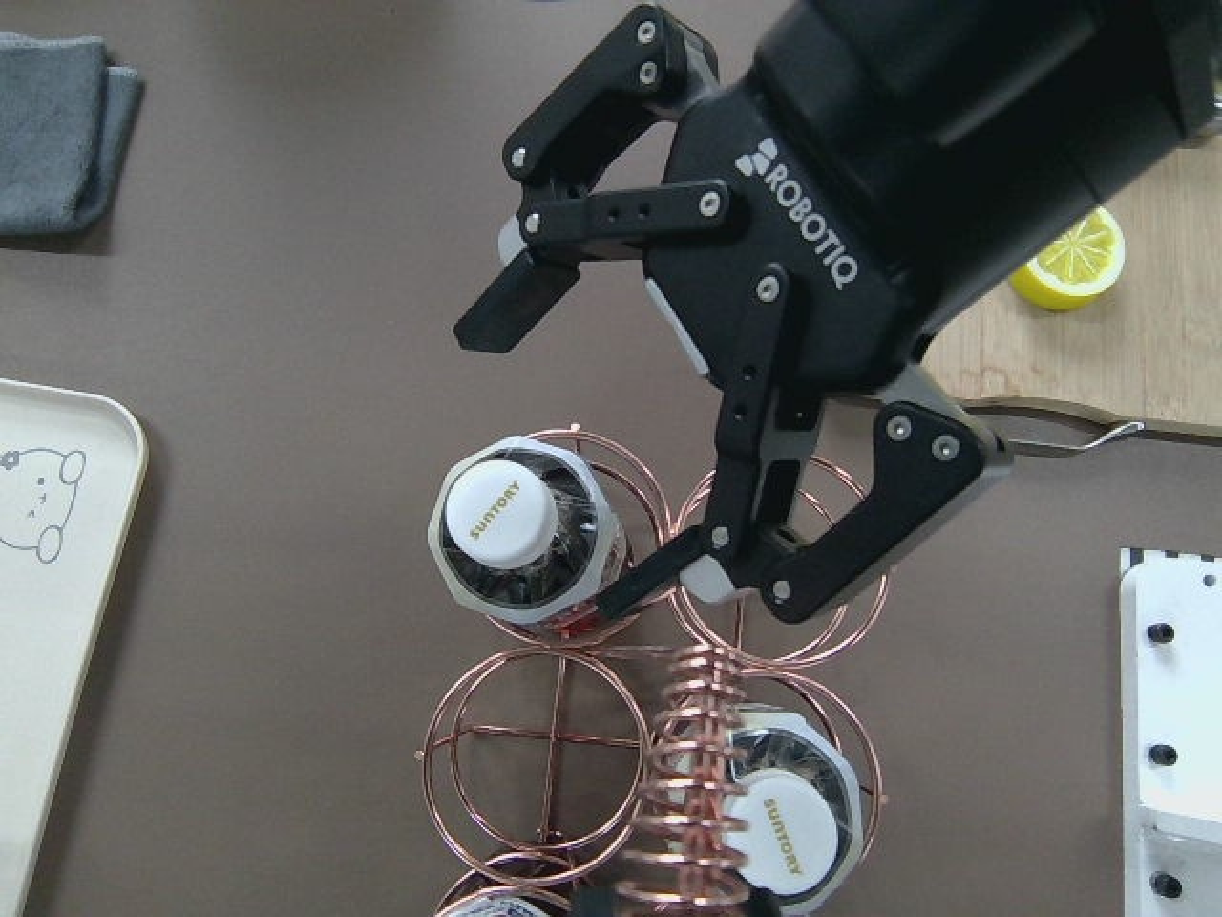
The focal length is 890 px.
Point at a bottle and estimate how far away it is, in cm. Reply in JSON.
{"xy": [527, 543], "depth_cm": 25.0}
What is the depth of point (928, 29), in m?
0.149
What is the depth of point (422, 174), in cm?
50.7
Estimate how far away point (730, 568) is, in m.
0.207
